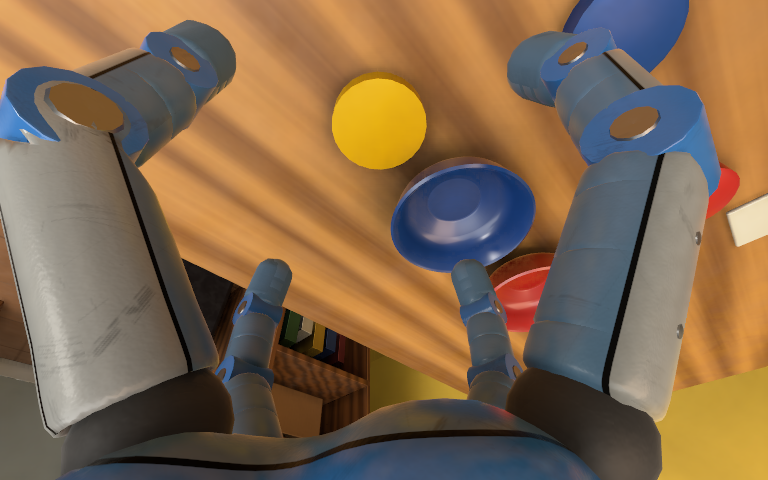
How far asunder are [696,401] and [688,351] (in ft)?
1.520

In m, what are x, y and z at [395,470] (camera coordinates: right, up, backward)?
(0.001, -0.019, -0.027)

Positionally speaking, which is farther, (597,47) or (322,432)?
(322,432)

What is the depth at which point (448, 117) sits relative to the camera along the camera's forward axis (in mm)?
236

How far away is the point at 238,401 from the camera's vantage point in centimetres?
10.9

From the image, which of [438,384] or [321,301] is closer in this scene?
[321,301]

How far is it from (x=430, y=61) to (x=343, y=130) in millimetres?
71

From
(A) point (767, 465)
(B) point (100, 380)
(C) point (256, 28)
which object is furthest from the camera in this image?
(A) point (767, 465)

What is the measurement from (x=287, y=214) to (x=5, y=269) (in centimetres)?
184.8

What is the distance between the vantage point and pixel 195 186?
0.271 m

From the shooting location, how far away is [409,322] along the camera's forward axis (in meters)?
0.421

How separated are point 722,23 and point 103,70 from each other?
309 millimetres

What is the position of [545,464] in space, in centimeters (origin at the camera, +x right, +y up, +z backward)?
(1.3, -1.9, -2.8)

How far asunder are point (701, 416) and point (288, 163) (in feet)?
3.512

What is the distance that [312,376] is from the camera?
1.084 meters

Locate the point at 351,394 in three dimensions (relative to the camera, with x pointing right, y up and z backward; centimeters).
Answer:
(-11.6, -55.1, -117.9)

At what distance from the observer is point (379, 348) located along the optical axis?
465 millimetres

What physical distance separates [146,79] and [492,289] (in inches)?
5.84

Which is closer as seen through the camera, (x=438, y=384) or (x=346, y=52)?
(x=346, y=52)

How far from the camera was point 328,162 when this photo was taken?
259 mm

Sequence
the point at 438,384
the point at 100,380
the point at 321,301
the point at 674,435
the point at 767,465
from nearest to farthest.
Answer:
the point at 100,380, the point at 321,301, the point at 767,465, the point at 674,435, the point at 438,384

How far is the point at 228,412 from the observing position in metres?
0.047

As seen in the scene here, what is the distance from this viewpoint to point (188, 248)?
12.57 inches
